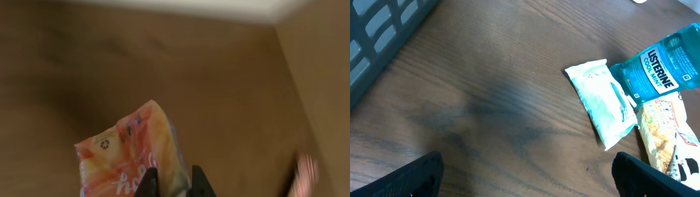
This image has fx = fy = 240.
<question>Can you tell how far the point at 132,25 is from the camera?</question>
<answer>0.406 m.</answer>
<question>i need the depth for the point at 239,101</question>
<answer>0.483 m.</answer>
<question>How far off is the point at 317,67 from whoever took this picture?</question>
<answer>0.559 m.</answer>
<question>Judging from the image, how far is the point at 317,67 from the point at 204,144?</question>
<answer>0.360 m.</answer>
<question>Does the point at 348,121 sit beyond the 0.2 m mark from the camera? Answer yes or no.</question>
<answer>Yes.</answer>
